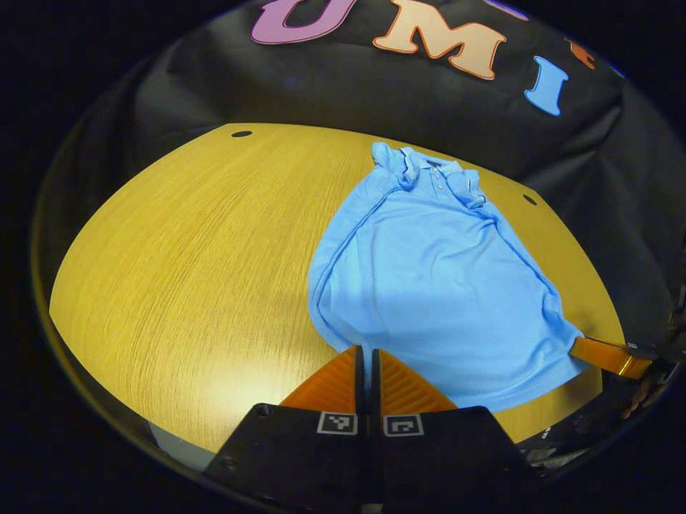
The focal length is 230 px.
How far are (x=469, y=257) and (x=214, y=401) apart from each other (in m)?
0.304

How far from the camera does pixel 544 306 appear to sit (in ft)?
0.643

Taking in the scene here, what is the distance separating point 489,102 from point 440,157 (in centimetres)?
25.2

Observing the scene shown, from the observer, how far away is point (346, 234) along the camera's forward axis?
240mm

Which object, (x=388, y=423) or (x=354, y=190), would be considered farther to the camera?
(x=354, y=190)

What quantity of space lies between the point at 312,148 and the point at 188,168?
0.828 ft

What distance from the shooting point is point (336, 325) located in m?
0.172

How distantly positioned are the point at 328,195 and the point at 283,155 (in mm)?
170

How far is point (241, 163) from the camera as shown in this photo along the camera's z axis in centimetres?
34.1

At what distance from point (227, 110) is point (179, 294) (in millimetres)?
634

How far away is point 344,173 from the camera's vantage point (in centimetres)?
35.0

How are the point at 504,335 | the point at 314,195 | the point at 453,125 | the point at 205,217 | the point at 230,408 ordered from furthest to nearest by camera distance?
the point at 453,125
the point at 314,195
the point at 205,217
the point at 504,335
the point at 230,408

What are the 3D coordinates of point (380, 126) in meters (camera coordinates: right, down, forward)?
(0.089, -0.404, 0.519)

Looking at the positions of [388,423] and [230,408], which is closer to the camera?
[388,423]

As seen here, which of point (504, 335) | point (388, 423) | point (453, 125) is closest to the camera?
point (388, 423)

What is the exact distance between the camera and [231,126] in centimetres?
50.5

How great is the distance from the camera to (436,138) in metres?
0.519

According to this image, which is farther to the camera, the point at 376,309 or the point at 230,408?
the point at 376,309

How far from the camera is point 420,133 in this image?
0.517 meters

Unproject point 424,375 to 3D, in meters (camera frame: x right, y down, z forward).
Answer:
(0.061, 0.106, 0.148)

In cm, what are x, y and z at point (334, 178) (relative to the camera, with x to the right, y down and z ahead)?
(-1.5, -13.8, 33.4)

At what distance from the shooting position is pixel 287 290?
0.624 ft

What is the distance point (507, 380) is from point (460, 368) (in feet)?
0.183
